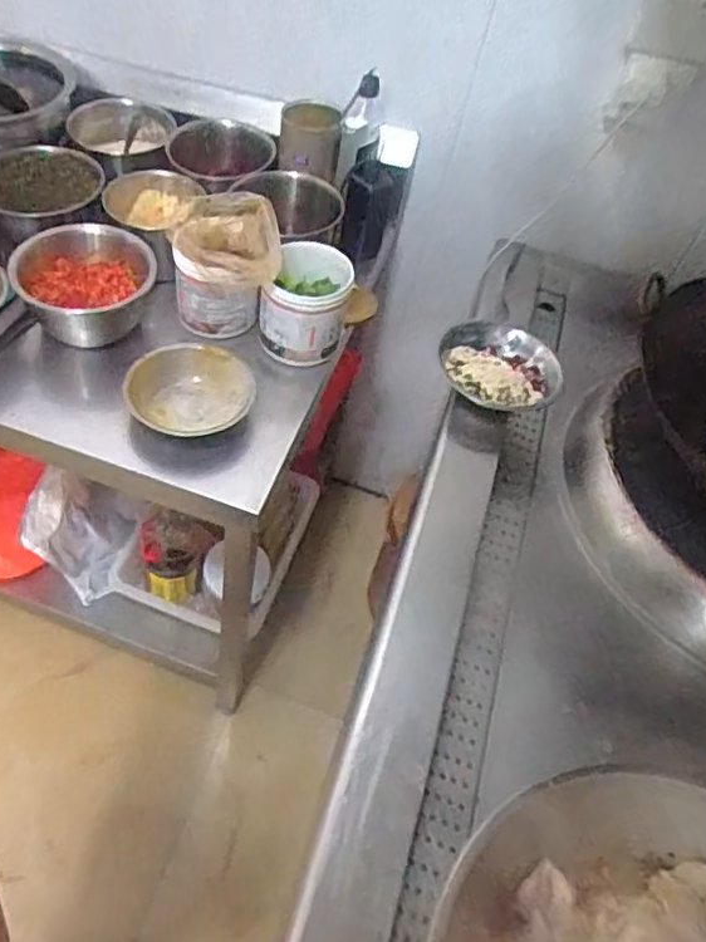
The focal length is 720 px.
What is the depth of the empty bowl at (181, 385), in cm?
95.7
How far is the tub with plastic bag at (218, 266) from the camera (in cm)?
100.9
